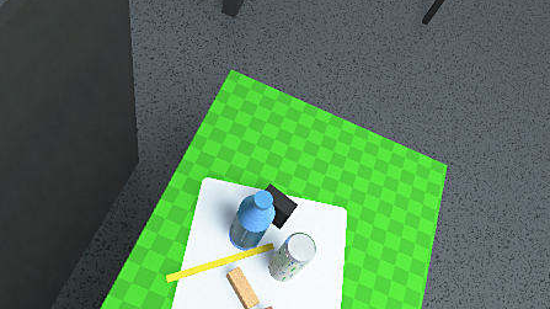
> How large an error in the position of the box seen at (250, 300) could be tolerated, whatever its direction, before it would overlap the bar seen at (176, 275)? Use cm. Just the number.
1.6
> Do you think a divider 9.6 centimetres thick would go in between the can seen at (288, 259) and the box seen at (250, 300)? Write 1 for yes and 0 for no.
0
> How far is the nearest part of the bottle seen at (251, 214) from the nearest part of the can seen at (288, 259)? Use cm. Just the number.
3.6
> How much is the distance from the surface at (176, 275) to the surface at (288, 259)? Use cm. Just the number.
20.9
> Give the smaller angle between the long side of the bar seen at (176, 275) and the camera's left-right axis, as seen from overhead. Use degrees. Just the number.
21
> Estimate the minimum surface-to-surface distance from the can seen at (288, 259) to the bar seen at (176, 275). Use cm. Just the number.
1.3
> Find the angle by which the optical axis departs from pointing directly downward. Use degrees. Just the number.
31
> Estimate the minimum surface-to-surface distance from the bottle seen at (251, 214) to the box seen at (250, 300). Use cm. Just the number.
3.8
